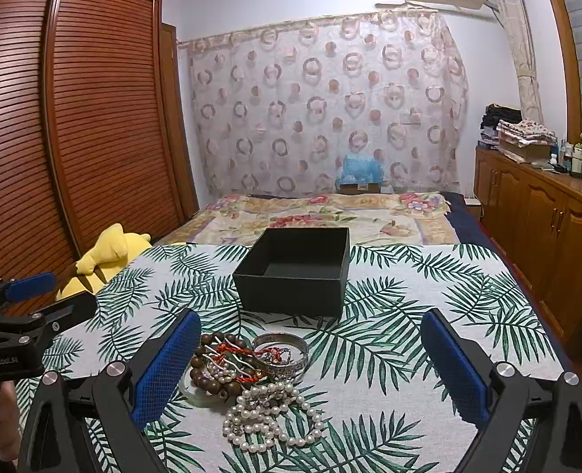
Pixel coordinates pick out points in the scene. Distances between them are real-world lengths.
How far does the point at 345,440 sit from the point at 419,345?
0.13 meters

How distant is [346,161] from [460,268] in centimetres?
186.3

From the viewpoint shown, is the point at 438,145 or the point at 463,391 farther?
the point at 438,145

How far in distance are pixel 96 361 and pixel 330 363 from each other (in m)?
0.30

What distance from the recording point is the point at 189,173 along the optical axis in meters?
2.36

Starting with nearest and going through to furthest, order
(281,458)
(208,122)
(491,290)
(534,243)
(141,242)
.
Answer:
(281,458) → (491,290) → (141,242) → (534,243) → (208,122)

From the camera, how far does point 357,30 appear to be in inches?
62.98

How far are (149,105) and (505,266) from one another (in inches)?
60.58

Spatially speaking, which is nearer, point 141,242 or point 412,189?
point 141,242

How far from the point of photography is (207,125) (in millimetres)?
2195

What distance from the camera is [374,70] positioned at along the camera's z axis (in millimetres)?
1718

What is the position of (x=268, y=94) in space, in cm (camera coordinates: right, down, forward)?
(-19.9, -114.6, 197.9)

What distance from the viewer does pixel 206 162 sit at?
235.6 cm

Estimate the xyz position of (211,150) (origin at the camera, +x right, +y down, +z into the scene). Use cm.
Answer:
(-71.9, -76.7, 229.1)

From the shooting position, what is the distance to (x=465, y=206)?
120.4cm

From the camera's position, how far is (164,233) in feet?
4.43

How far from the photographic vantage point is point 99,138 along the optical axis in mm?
881

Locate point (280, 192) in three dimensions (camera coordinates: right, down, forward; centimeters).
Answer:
(-9.1, -37.3, 231.4)

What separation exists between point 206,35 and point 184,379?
260.5 cm

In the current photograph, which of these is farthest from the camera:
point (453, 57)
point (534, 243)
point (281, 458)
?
point (453, 57)

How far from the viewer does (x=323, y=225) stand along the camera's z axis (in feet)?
4.07

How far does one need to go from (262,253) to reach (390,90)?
193.2cm

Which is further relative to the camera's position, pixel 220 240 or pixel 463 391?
pixel 220 240
